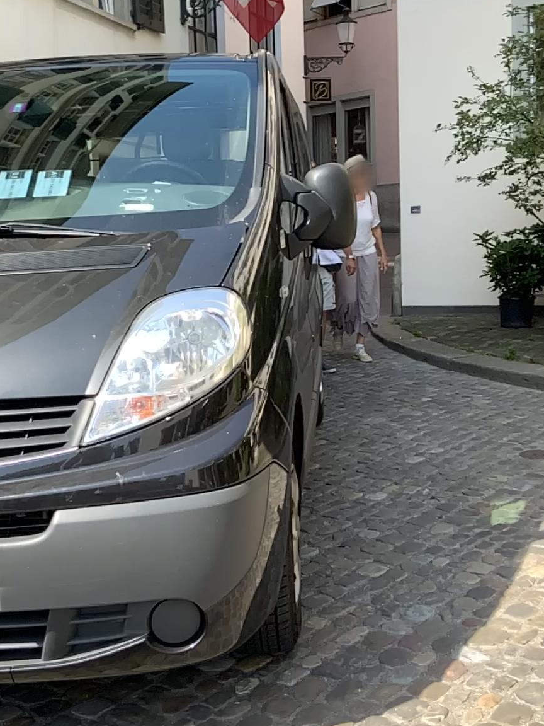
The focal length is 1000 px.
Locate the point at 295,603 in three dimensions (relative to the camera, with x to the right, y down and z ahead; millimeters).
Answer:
(69, 718, 3042)

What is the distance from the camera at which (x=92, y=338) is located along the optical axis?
2.71m

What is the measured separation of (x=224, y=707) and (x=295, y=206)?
4.97ft

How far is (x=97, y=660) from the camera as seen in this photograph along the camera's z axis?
2446mm

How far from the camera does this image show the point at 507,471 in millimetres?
4826

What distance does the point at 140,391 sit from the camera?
8.25 ft

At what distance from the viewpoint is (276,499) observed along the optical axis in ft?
8.27

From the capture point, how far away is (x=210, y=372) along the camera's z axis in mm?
2629

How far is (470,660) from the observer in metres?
2.95

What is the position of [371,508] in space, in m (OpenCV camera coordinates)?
(0.42, 0.62, 4.31)

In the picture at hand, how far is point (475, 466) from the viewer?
4904 mm

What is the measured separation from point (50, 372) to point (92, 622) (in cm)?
64

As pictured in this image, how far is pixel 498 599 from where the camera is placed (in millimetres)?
3390

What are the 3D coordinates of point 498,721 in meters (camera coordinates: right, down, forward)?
(0.57, 0.90, 2.61)
